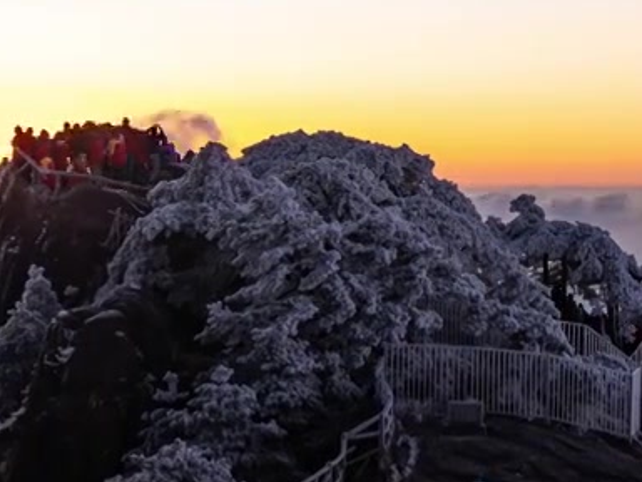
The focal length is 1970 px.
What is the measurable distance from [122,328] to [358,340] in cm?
463

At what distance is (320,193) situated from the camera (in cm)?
4693

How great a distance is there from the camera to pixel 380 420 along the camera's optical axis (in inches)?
1435

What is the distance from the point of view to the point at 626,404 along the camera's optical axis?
3953 cm

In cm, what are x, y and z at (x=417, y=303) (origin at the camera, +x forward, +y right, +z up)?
(4142, 202, -132)

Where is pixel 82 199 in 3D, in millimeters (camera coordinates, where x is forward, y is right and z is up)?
(52504, -6141, 1075)

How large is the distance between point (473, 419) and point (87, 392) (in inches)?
289

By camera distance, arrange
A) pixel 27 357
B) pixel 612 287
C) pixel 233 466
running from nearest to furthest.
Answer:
pixel 233 466
pixel 27 357
pixel 612 287

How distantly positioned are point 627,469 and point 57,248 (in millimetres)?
19685

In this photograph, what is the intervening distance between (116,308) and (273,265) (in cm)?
323

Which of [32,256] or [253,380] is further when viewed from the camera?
[32,256]

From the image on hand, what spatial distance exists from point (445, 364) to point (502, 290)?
23.8 feet

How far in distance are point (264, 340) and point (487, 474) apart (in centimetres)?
565

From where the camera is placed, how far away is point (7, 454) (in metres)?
37.8

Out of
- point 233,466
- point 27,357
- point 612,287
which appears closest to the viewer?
point 233,466

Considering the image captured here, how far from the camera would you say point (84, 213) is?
5197 cm

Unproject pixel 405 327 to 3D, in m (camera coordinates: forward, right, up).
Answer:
(40.18, 1.72, -1.75)

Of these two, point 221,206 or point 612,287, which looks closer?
point 221,206

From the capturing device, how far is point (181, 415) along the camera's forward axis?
121ft

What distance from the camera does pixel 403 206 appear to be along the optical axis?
48.4 metres

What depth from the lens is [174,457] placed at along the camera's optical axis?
112 ft

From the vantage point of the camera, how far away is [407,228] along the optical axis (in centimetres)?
4303

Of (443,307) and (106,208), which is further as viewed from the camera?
(106,208)
